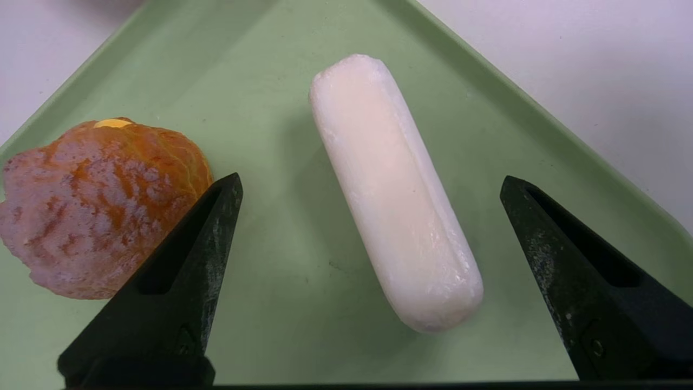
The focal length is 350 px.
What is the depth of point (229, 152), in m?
0.168
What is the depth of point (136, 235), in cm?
11.9
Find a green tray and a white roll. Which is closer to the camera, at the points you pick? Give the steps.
Green tray: pixel (208, 65), depth ≈ 17.3 cm
White roll: pixel (412, 236), depth ≈ 9.5 cm
Compare the depths: 9.5 < 17.3
Closer: white roll
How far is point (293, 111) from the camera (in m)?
0.166
